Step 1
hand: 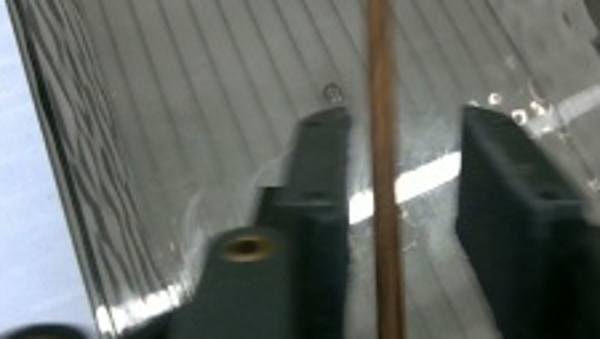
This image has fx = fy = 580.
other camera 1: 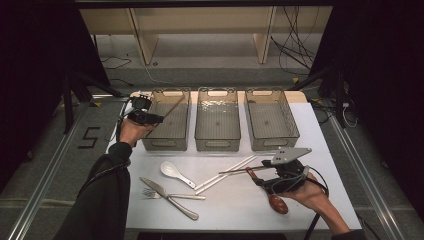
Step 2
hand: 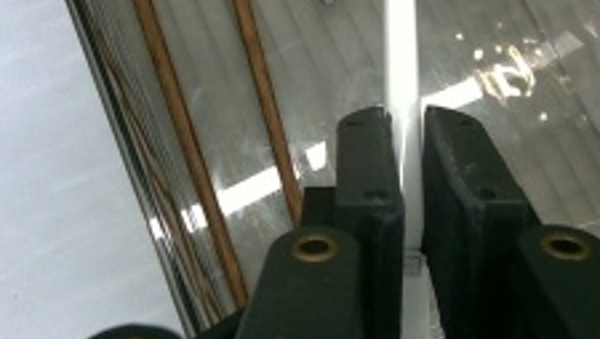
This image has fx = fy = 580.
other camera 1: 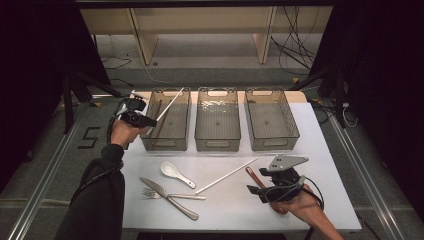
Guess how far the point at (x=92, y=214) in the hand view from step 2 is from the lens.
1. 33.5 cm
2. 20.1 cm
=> 2. 20.1 cm
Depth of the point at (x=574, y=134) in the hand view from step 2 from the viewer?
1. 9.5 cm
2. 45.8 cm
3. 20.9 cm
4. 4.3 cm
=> 3. 20.9 cm
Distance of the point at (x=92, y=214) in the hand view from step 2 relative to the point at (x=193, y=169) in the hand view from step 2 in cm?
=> 3.6 cm.
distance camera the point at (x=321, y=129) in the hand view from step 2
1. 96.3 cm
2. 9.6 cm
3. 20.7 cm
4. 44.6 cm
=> 3. 20.7 cm
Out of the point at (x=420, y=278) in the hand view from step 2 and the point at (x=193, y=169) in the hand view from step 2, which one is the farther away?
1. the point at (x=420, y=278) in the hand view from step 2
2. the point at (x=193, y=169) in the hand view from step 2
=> 2. the point at (x=193, y=169) in the hand view from step 2
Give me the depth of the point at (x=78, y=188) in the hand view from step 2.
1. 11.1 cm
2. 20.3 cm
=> 2. 20.3 cm
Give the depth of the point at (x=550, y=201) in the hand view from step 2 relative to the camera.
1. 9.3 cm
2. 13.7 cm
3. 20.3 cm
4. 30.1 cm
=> 3. 20.3 cm
